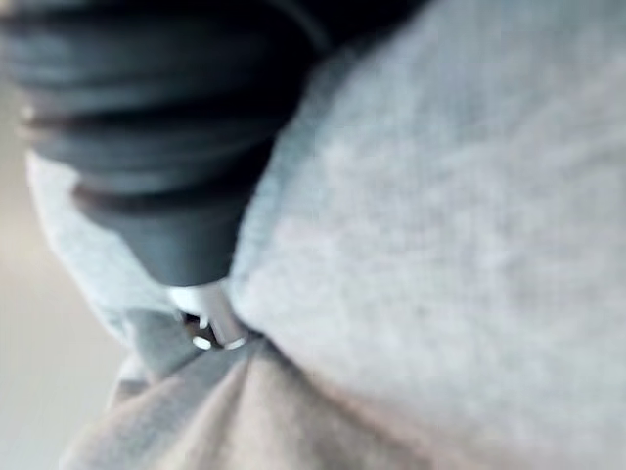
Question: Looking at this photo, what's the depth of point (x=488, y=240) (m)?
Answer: Around 0.055 m

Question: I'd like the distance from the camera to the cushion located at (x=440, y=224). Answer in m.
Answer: Around 0.060 m

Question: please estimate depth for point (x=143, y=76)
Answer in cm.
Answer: Around 4.8 cm

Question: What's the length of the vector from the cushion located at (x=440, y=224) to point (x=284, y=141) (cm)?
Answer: Around 3.7 cm

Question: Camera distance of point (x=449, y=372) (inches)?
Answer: Around 3.8 in

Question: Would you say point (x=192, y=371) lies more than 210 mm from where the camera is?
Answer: No

